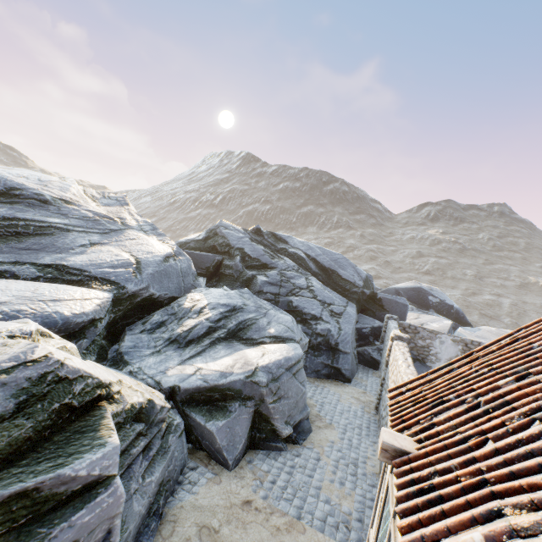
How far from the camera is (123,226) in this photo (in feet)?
41.1

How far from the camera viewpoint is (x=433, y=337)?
15602 millimetres

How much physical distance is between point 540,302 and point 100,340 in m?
68.2

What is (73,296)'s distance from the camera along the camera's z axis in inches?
272

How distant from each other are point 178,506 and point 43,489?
3705 mm

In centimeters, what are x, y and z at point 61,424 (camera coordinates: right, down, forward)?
(-273, 200, 353)

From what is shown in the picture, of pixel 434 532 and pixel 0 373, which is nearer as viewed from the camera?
pixel 434 532

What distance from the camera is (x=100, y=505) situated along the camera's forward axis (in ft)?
9.70

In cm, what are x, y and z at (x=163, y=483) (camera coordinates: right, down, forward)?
(-218, 430, 548)

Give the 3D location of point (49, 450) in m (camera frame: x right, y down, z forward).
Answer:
(-2.53, 2.05, 3.09)

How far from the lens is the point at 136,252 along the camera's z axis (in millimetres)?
10812

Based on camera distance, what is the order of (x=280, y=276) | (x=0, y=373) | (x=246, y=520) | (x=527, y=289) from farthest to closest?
1. (x=527, y=289)
2. (x=280, y=276)
3. (x=246, y=520)
4. (x=0, y=373)

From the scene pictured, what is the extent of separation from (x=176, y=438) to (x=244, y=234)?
14186 millimetres

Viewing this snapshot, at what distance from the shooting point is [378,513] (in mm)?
4180

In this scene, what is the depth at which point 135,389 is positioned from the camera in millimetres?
5434

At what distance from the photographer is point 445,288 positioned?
5212 centimetres

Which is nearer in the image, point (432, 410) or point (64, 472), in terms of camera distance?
point (64, 472)

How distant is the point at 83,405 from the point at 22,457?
957mm

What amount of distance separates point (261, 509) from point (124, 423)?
3443mm

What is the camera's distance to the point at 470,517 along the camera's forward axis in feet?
7.22

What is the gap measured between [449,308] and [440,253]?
5597 centimetres

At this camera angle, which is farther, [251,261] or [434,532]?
[251,261]

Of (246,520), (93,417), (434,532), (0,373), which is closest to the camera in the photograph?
(434,532)
